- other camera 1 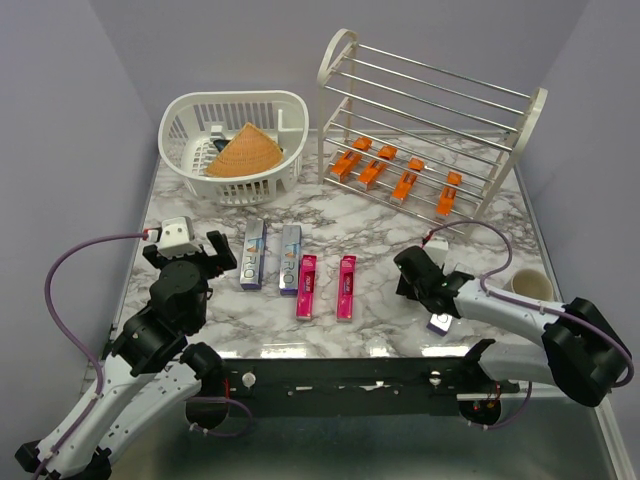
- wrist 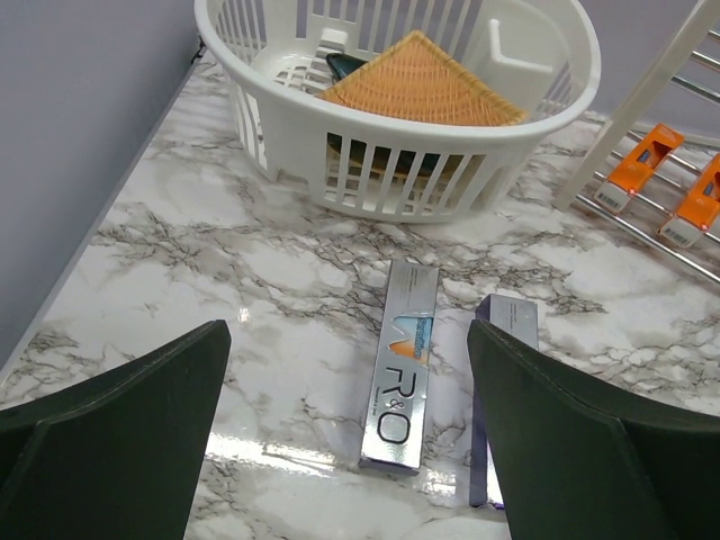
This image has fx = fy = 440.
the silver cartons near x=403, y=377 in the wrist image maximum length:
7 inches
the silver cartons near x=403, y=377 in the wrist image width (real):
2 inches
